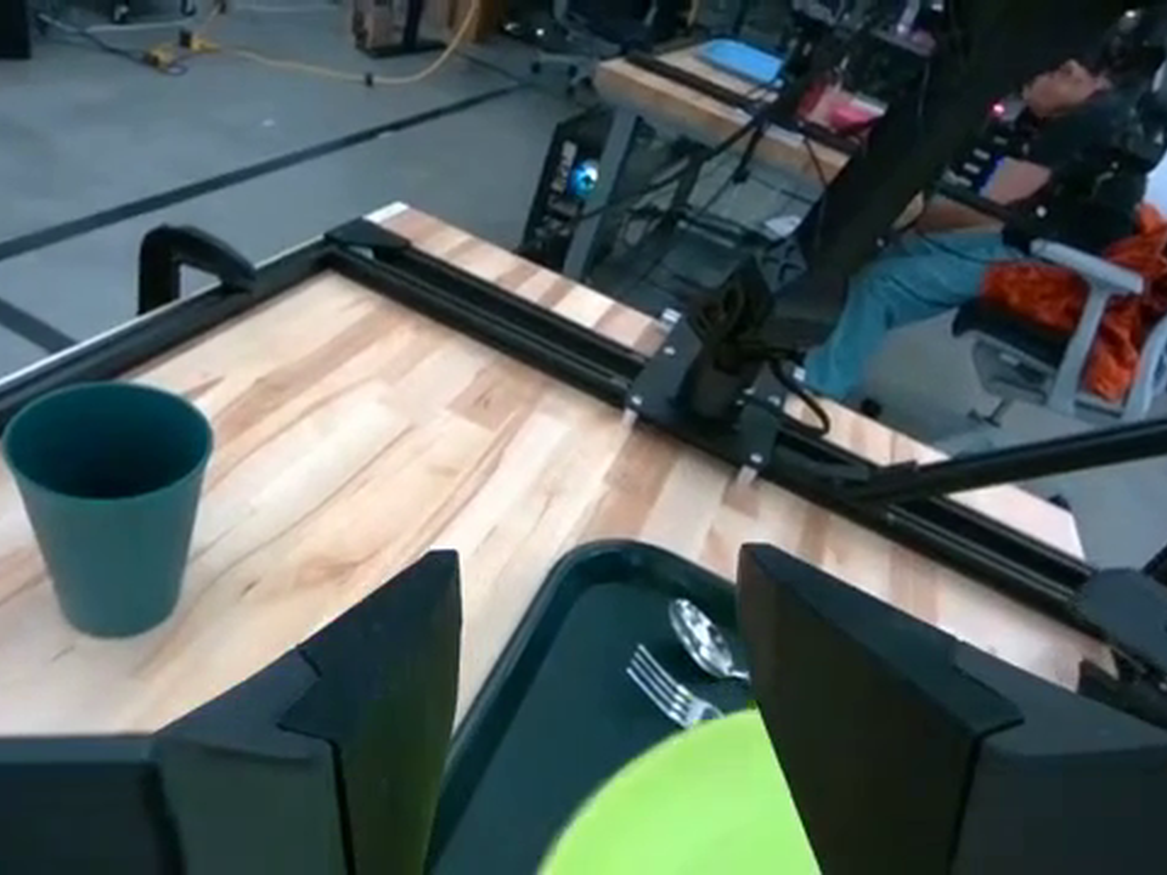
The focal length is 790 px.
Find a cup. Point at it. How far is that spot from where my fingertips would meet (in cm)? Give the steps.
Where the fingertips would meet: pixel (598, 583), depth ≈ 11.0 cm
Cup: pixel (110, 441), depth ≈ 38.4 cm
Ahead = object depth - fingertip depth = 38.4 - 11.0 = 27.4 cm
Right of the fingertips ≈ -21.4 cm
Down from the fingertips ≈ -2.2 cm
Straight-line distance = √(ahead² + right² + down²) = √(27.4² + (-21.4)² + (-2.2)²) = 34.8 cm
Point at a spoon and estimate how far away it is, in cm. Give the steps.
Pixel: (698, 633)
Opposite edges: (675, 601), (728, 679)
Size in pixels = √((728 - 675)² + (679 - 601)²) = 94 px
Real size ≈ 5.6 cm
Distance = focal length × real size / size in pixels = 790 × 5.6 / 94 = 47.1 cm
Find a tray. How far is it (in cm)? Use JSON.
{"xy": [562, 720], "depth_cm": 42.2}
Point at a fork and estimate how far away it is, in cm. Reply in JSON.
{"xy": [645, 672], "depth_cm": 45.8}
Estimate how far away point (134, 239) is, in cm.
226.2
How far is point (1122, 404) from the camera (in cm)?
202.4
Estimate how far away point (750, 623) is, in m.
0.101
